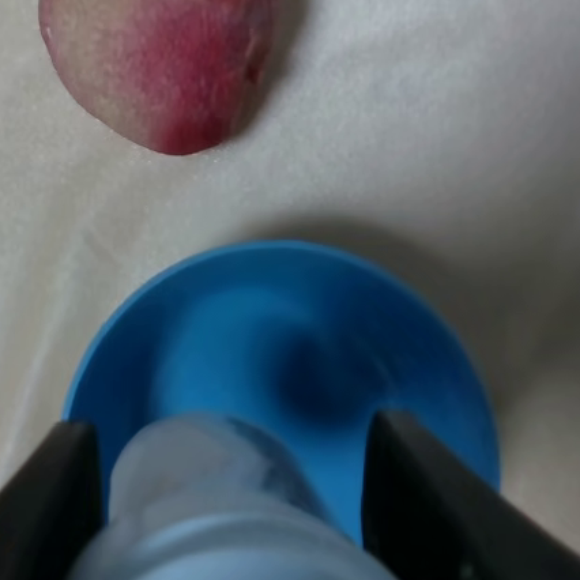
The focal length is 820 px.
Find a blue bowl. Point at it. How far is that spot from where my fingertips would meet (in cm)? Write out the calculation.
Where the fingertips would meet: at (222, 478), depth ≈ 12.4 cm
Blue bowl: at (287, 336), depth ≈ 25.8 cm
Forward = object depth - fingertip depth = 25.8 - 12.4 = 13.4 cm
Right of the fingertips ≈ 2.4 cm
Down from the fingertips ≈ -1.1 cm
Distance = √(forward² + right² + down²) = √(13.4² + 2.4² + (-1.1)²) = 13.7 cm
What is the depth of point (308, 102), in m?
0.270
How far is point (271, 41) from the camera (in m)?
0.238
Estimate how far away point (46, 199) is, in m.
0.268
